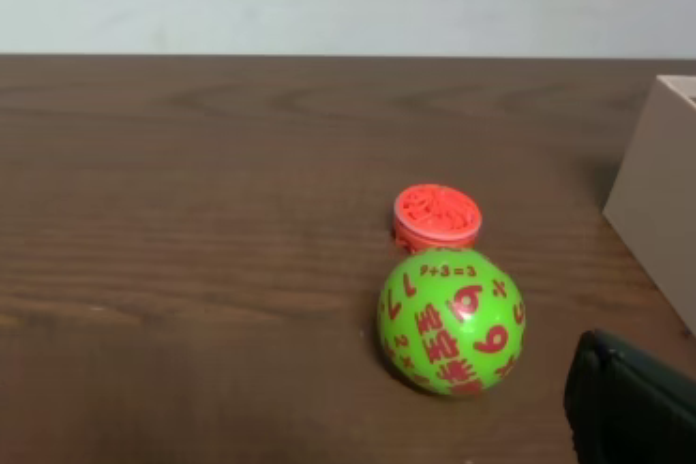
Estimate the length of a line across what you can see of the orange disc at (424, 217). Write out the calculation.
Physical span: about 5.1 cm
Endpoints: (394, 217), (481, 217)
Span in pixels = 481 - 394 = 87 px
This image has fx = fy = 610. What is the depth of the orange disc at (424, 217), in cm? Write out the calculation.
Distance from the camera = focal length * physical span / span in pixels = 610 * 5.1 / 87 = 35.8 cm
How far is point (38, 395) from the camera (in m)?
0.282
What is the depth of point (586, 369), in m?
0.091
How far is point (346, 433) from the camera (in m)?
0.271
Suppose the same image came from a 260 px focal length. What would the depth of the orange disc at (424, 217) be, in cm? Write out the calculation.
Distance from the camera = focal length * physical span / span in pixels = 260 * 5.1 / 87 = 15.2 cm
